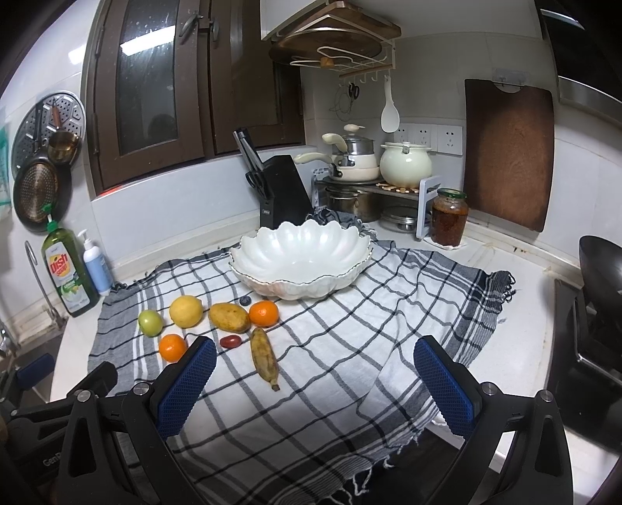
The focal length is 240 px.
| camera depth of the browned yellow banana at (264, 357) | 0.29 metres. |
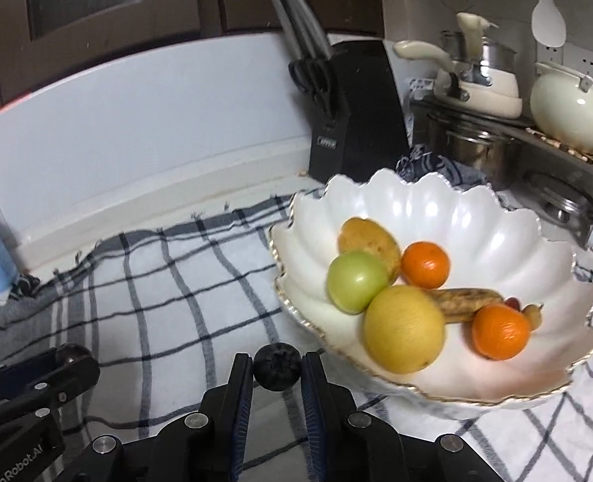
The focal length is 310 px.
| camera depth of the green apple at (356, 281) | 0.22 metres. |
